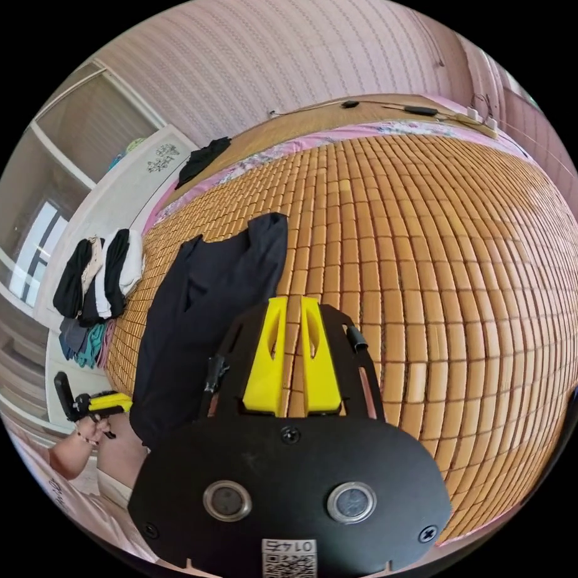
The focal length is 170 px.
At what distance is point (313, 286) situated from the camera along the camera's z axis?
238 millimetres

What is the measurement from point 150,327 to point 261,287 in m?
0.310

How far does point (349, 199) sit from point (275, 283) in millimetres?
203

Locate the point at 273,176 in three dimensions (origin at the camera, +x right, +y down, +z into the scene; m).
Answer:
(-0.046, -0.330, 0.454)

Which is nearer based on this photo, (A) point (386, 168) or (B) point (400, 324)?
(B) point (400, 324)

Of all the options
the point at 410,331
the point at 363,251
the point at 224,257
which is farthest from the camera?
the point at 224,257

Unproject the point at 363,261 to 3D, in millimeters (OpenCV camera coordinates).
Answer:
(100, -38, 222)

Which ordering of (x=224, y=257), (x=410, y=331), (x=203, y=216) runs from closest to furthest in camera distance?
(x=410, y=331)
(x=224, y=257)
(x=203, y=216)

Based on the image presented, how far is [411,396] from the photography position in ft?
0.427

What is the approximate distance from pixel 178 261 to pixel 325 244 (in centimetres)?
41.1

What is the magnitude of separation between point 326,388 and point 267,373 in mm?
25

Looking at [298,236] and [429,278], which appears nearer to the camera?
[429,278]

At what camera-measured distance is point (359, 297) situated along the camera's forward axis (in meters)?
0.203

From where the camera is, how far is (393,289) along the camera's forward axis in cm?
18.9

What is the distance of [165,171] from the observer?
3.729ft

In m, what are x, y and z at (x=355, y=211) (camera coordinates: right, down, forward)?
(0.112, -0.132, 0.267)

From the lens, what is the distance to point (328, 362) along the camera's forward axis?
71 millimetres

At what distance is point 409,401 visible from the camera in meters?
0.129

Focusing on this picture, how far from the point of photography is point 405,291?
181mm

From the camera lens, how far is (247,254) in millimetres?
323

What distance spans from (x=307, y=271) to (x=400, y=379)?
184 mm

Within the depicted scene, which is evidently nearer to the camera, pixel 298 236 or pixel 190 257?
pixel 298 236

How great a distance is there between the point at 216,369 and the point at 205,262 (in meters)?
0.380
